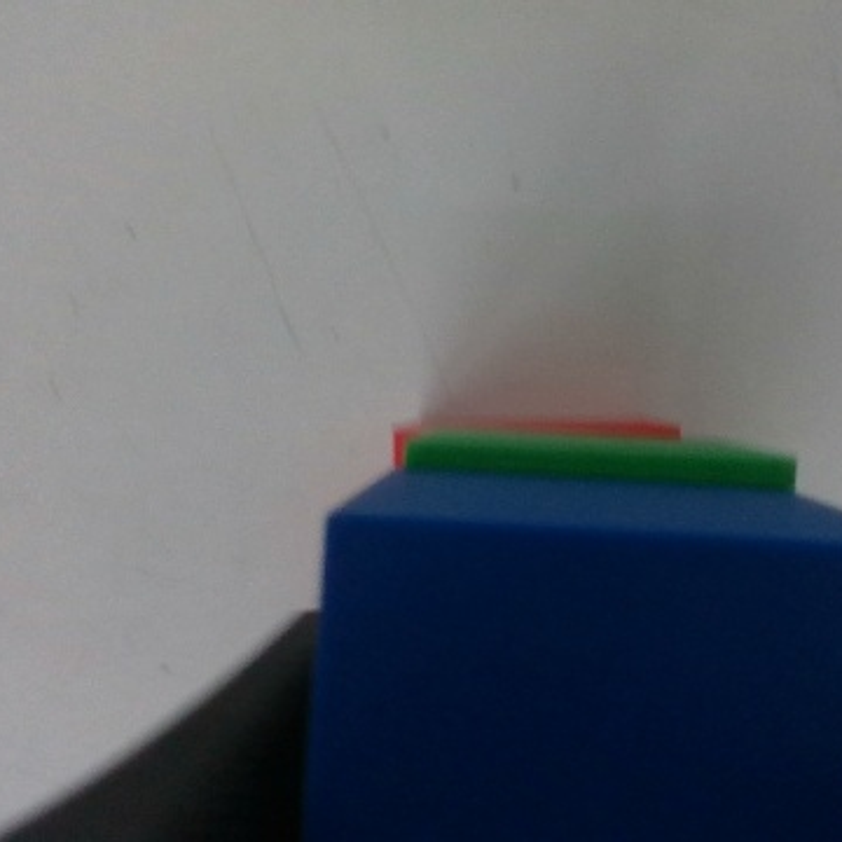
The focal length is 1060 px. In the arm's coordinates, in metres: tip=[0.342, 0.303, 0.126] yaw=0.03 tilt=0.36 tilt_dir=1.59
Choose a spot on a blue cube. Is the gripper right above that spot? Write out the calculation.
Blue cube: pixel (630, 656)
Where the gripper would land: (593, 700)
Offset right in the image ≈ 0.002 m
Offset up in the image ≈ 0.010 m
Image right, in the arm's axes = (cos(yaw), sin(yaw)) = (cos(0.03), sin(0.03)) = (1.000, 0.030)
Image up, in the arm's axes = (-sin(yaw), cos(yaw)) = (-0.030, 1.000)
Move = offset right × image right + offset up × image up = 0.002 × (1.000, 0.030) + 0.010 × (-0.030, 1.000) = (0.002, 0.010) m
Target = tip + move = (0.342, 0.303) + (0.002, 0.010) = (0.344, 0.313) m
Length of the move = √(0.002² + 0.010²) = 0.010 m
Lined up (within 0.02 m)? 0.010 < 0.02, so yes
